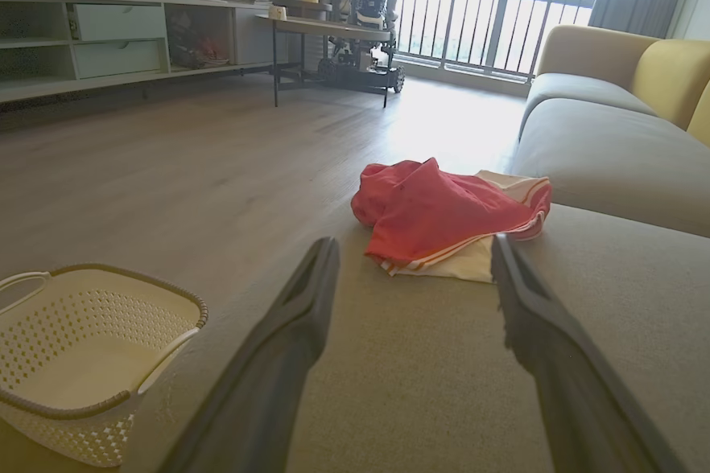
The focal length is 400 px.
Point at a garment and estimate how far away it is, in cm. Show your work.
Pixel: (435, 211)
Opposite edges: (353, 212), (542, 226)
Span in pixels = √((542 − 353)² + (226 − 212)²) = 190 px
True span ≈ 20.3 cm
Distance = focal length × true span ÷ span in pixels = 400 × 20.3 ÷ 190 = 42.7 cm
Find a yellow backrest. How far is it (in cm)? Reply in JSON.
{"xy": [679, 63], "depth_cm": 169.5}
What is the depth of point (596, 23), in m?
3.132
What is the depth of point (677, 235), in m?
0.500
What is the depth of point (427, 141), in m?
1.998
